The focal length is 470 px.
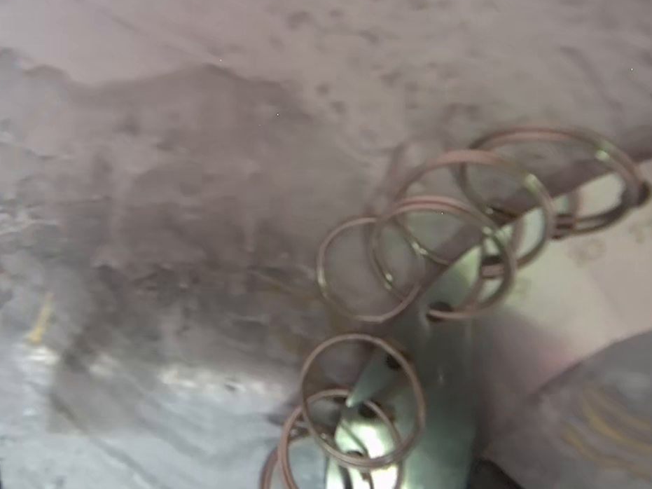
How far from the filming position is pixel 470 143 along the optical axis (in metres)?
0.086

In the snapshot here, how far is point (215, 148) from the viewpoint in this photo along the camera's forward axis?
3.26 inches

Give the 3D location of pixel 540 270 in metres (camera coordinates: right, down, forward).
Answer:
(0.036, 0.004, 0.094)

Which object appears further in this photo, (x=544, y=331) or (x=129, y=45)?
(x=544, y=331)

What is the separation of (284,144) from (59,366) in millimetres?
66

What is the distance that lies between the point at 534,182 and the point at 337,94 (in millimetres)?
36

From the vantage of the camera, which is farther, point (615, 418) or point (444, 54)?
point (615, 418)

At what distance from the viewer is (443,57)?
81 millimetres

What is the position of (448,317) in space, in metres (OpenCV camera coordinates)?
(0.021, 0.012, 0.096)

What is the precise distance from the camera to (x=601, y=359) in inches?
3.94

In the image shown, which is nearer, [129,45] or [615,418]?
[129,45]

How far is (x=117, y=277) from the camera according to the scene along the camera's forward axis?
0.292ft

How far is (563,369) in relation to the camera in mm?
100

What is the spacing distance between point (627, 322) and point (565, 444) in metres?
0.026

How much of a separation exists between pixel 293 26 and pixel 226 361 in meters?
0.061

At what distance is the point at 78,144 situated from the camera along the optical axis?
8.1 centimetres

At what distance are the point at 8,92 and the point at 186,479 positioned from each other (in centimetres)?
8.5

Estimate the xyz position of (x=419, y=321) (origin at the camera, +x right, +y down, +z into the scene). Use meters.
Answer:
(0.016, 0.013, 0.096)

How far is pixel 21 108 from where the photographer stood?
0.255 ft

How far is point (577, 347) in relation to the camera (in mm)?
99
